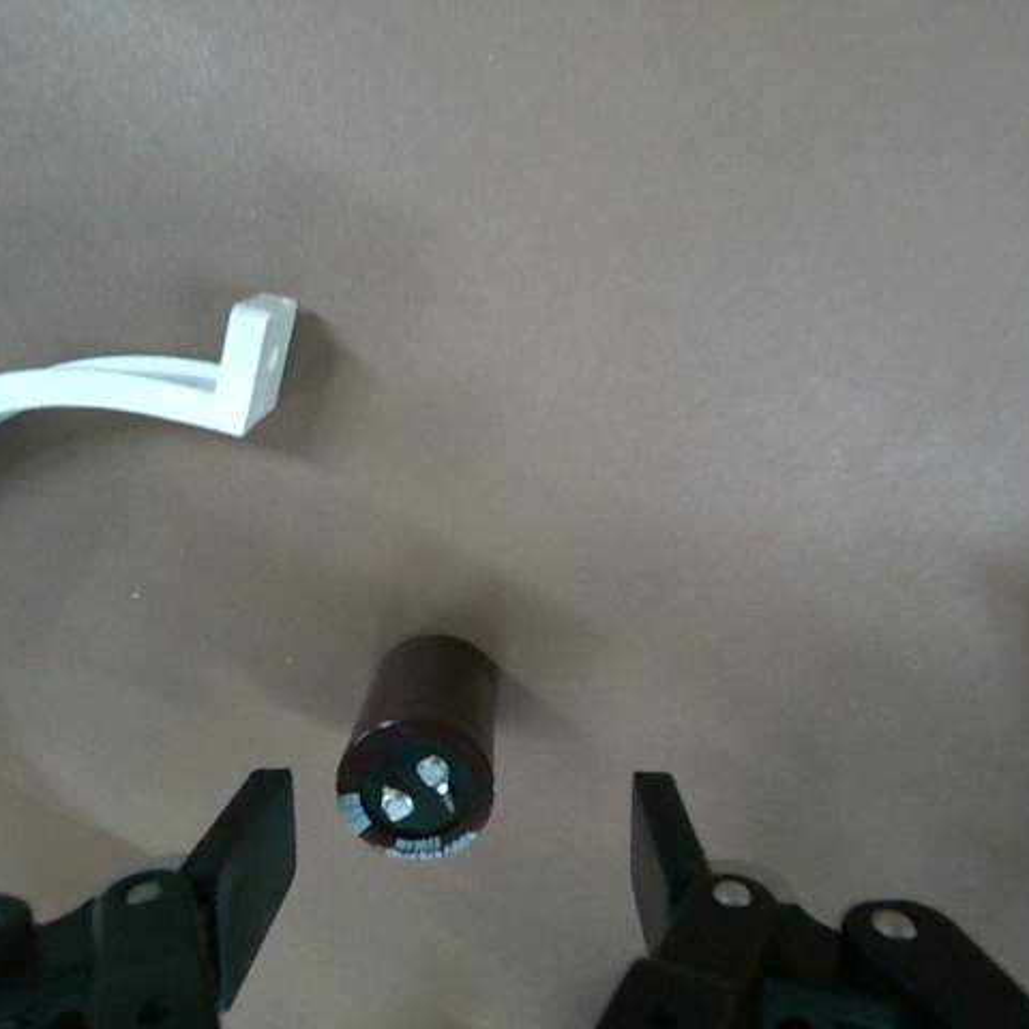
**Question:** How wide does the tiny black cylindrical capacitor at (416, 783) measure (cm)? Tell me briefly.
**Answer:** The width across the tiny black cylindrical capacitor at (416, 783) works out to 2.4cm.

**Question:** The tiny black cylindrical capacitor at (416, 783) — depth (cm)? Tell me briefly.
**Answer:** The camera is separated from the tiny black cylindrical capacitor at (416, 783) by 14.3cm.

